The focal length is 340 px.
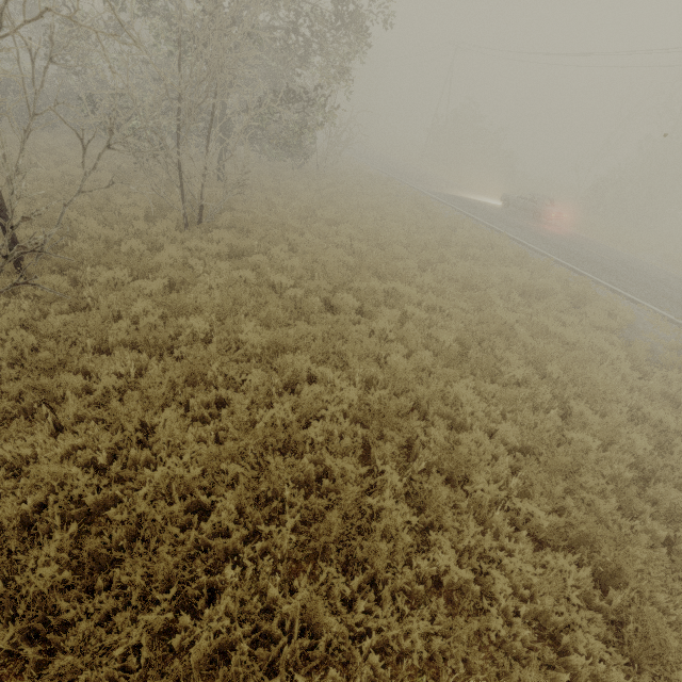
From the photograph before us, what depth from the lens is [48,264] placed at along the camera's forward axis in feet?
25.4

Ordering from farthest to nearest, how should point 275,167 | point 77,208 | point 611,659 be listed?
point 275,167 → point 77,208 → point 611,659

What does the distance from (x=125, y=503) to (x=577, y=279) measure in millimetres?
15155

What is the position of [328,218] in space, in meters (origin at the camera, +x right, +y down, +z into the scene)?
(-0.50, -5.01, 14.00)

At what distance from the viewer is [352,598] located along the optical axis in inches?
149

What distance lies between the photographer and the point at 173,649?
321 cm

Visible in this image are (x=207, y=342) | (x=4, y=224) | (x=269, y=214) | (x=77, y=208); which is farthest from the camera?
(x=269, y=214)

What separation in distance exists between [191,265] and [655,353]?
13502 mm

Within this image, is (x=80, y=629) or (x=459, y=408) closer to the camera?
(x=80, y=629)

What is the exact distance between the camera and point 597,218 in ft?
90.8

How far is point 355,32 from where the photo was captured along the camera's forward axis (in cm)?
1366

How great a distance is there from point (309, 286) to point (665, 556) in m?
8.21

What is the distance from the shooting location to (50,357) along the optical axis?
5090 mm

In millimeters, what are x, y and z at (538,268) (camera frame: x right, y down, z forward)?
(7916, -2923, 13656)

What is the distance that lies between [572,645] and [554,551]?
1065mm

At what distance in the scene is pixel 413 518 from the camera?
13.1ft

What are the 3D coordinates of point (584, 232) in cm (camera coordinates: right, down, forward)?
(1661, -738, 2327)

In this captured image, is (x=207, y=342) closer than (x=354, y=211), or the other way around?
(x=207, y=342)

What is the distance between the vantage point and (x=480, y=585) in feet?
13.3

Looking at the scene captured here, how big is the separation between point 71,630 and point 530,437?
6509mm

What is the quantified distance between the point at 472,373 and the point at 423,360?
1.17m

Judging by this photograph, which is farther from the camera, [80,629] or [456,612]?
[456,612]
